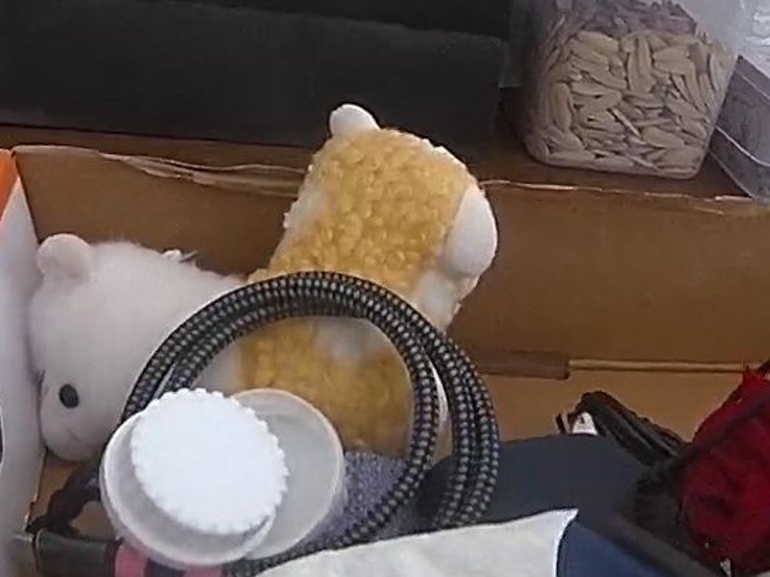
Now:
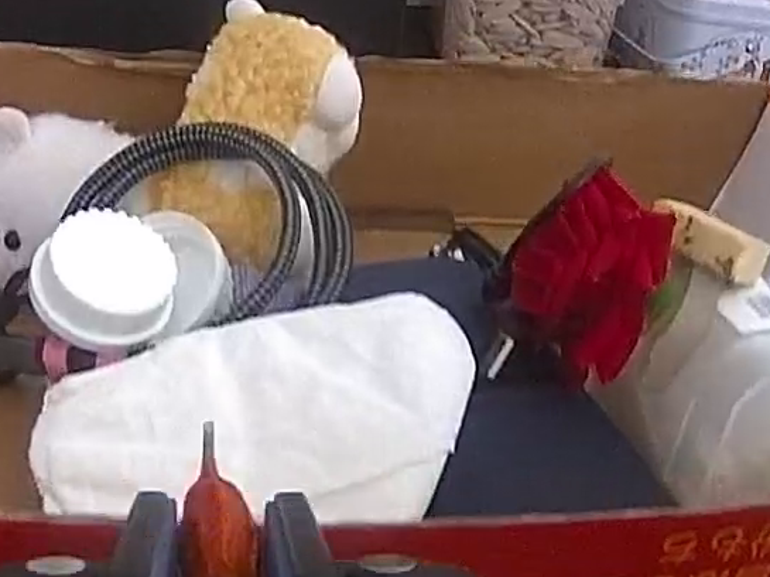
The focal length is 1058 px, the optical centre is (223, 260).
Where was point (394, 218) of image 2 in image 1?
[499, 361]
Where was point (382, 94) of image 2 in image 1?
[509, 230]
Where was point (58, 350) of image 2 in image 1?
[134, 561]
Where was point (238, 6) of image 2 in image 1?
[345, 118]
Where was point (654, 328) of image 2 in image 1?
out of view
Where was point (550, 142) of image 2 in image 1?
[682, 280]
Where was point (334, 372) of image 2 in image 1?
out of view
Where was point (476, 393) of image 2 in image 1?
out of view
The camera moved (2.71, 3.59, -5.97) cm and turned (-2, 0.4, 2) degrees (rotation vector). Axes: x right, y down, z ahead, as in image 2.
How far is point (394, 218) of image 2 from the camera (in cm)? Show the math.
Same point in image 1: (499, 361)
Lens distortion: too large to triangulate
Depth ≈ 41.3 cm
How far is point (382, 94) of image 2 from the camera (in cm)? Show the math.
Same point in image 1: (509, 230)
Lens distortion: small
Without the rotation = (509, 230) rotated by (2, -0.4, -2) degrees = (500, 183)
Disparity in x = 500 - 382 = 118 px
Pixels from centre = 500 - 223 = 277 px
Depth = (focal length · move right - pixels from centre · move ahead) / disparity = (1058 · 2.71 - 277 · (-5.97)) / 118 = (2867.18 - (-1653.69)) / 118 = 4520.87 / 118 = 38.3 cm
